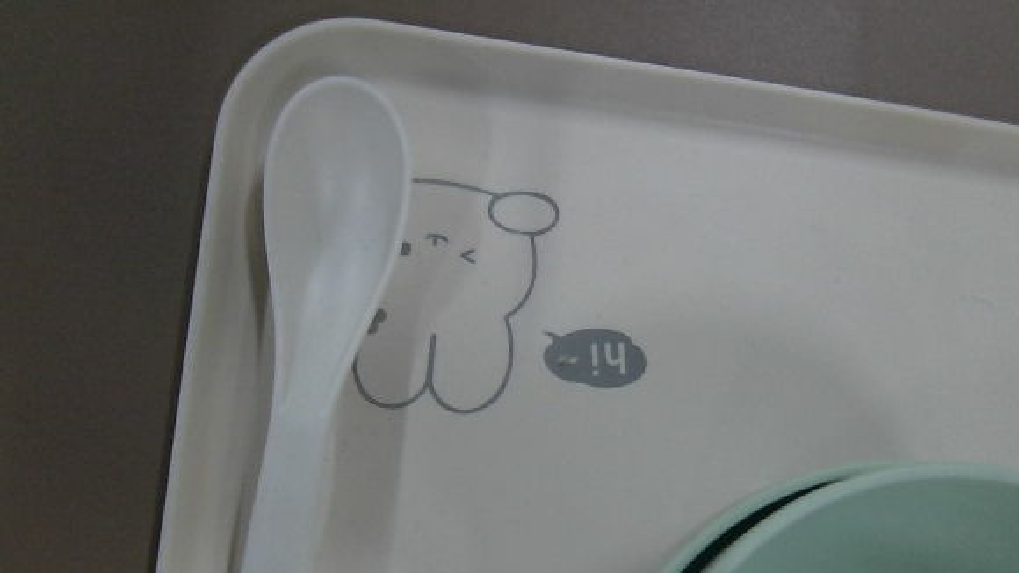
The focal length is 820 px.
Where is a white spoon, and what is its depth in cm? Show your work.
Position in the image: (325, 364)
Edge pixels: (312, 557), (343, 78)
Size in the image = √((343 - 312)² + (557 - 78)²) = 480 px
Real size ≈ 11.7 cm
Depth = focal length · real size / size in the image = 820 · 11.7 / 480 = 20.0 cm
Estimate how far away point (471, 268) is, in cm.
22.2
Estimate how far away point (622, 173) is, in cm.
23.0
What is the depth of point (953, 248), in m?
0.242
